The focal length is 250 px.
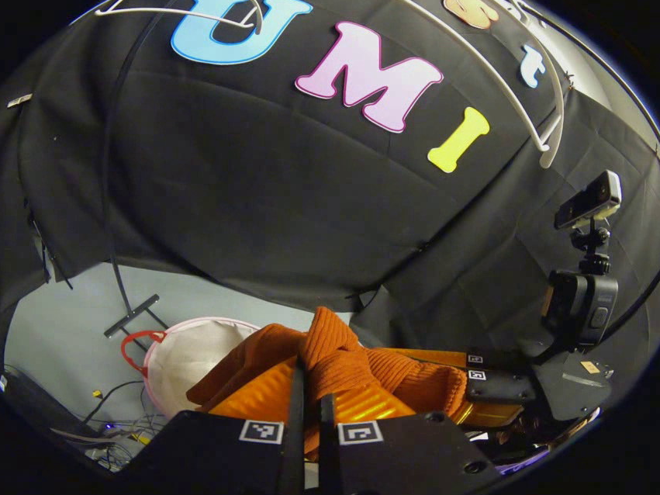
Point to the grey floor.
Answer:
[67,333]

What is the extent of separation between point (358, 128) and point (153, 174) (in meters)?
0.620

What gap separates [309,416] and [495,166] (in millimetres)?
1053

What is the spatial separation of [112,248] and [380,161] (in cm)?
81.4

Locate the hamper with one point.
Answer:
(191, 348)

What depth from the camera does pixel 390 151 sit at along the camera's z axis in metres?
0.682

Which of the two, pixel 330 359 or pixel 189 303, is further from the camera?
pixel 189 303

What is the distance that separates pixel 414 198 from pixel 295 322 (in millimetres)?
765

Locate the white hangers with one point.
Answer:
[499,78]

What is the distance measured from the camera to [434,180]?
2.582 feet

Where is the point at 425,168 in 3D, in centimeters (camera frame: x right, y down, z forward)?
(32.1, -29.4, 74.5)

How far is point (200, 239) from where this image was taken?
0.787m

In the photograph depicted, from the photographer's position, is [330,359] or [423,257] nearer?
[330,359]

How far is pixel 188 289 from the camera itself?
0.949 metres

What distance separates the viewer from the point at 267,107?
52.0cm

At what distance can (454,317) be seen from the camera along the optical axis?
81.8 centimetres

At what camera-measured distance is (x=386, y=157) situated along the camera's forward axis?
0.695 meters

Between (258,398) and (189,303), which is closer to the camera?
(258,398)

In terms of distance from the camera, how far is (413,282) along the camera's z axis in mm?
1030

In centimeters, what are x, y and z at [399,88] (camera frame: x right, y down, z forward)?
(19.8, -48.9, 53.0)
